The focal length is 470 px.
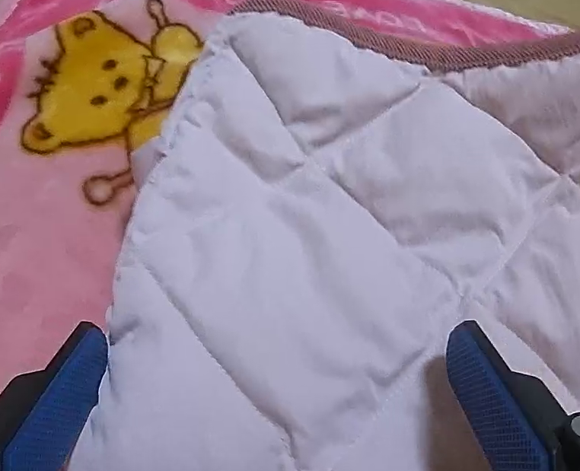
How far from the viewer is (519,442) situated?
0.245 ft

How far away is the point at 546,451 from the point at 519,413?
0.01 metres

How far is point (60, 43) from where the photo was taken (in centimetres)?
31.4

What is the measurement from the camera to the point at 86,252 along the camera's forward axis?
236mm

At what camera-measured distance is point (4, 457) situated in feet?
0.21

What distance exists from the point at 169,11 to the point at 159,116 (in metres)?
0.14

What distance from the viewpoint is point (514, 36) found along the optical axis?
0.51 meters

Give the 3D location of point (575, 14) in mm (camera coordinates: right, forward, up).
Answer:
(571, 727, 427)

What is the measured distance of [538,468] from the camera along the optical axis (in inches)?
2.62

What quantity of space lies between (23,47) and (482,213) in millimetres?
337

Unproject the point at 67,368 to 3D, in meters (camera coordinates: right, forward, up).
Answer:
(-0.050, 0.094, -0.031)

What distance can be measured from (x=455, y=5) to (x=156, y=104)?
16.79 inches

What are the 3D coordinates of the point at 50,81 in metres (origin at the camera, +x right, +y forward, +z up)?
(-0.184, 0.312, 0.116)

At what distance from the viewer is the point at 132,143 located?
29.1cm

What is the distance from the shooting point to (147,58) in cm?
34.4

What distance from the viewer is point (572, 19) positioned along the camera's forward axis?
0.69m

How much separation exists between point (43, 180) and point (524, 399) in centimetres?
27.6
